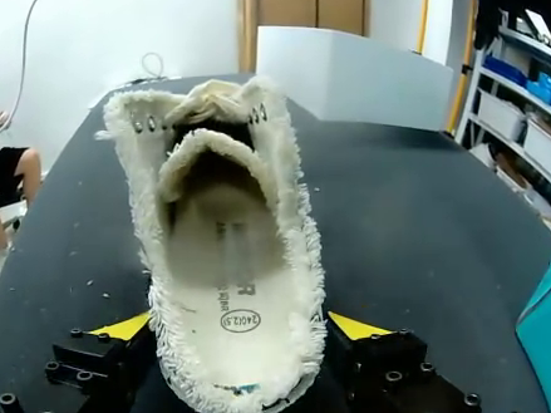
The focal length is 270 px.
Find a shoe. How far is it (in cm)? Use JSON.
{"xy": [220, 205], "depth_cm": 14.8}
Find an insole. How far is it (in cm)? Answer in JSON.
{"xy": [234, 284], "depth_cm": 12.4}
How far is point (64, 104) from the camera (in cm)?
124.2
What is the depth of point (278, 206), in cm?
11.6
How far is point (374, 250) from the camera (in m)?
0.173
